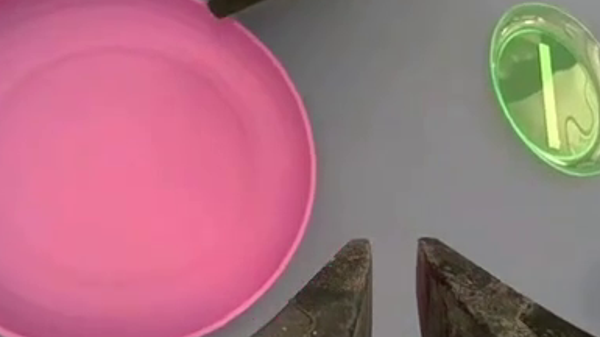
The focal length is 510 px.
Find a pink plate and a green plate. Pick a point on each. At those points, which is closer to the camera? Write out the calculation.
Pink plate: at (95, 155), depth ≈ 25.2 cm
Green plate: at (557, 85), depth ≈ 43.0 cm
Depths: 25.2 < 43.0
Closer: pink plate
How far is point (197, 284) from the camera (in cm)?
25.1
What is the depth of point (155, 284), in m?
0.244
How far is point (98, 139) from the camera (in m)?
0.254
